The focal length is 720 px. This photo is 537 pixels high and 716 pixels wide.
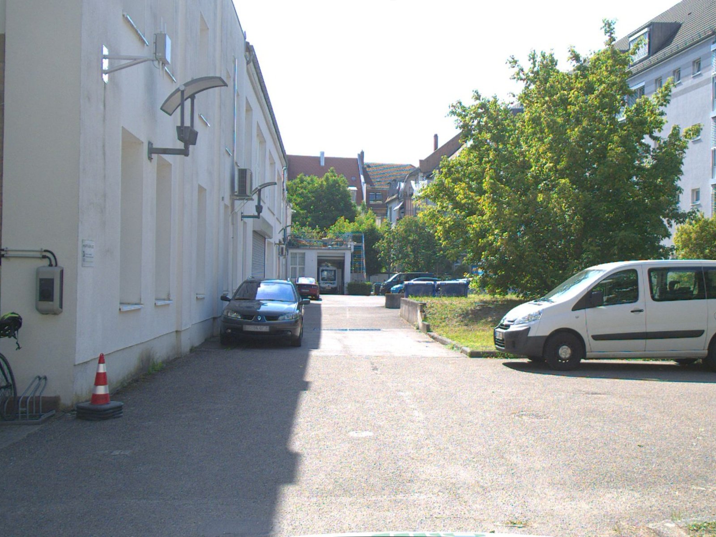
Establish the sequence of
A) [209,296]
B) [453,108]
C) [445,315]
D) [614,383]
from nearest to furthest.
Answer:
1. [614,383]
2. [209,296]
3. [445,315]
4. [453,108]

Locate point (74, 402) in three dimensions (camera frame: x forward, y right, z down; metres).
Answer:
(7.88, -3.02, 1.37)

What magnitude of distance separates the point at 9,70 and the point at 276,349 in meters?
8.21

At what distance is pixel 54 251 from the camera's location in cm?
777

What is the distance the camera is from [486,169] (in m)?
23.4

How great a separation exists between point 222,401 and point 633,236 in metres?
14.1

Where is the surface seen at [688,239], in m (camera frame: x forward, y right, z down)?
(27.26, 12.70, -1.06)

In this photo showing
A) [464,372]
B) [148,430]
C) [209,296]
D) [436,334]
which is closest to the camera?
[148,430]

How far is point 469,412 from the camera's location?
26.3ft

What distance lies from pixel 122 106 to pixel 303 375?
4476mm

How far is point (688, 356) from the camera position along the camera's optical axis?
41.4ft

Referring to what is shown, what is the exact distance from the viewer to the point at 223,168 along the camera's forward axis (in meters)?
18.2

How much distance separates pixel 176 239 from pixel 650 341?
8.58 meters

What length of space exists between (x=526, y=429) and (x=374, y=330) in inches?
590

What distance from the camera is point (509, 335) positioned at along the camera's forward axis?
1278 centimetres

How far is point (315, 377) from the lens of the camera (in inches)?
430

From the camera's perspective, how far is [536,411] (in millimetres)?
8132

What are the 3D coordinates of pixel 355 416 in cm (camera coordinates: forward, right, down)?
(781, -3, 152)

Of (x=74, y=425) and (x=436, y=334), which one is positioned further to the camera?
(x=436, y=334)

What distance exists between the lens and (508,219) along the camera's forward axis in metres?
20.0

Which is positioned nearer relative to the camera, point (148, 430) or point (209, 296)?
point (148, 430)

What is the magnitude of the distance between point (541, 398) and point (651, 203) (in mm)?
12591
